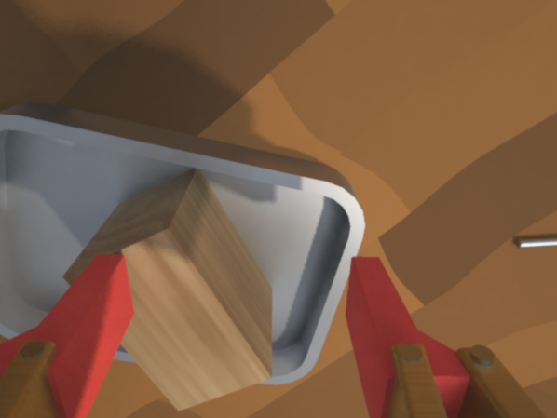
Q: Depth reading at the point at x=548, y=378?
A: About 0.233 m.
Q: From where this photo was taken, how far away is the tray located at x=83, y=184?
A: About 0.176 m.
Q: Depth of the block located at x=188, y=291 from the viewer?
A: About 0.135 m.
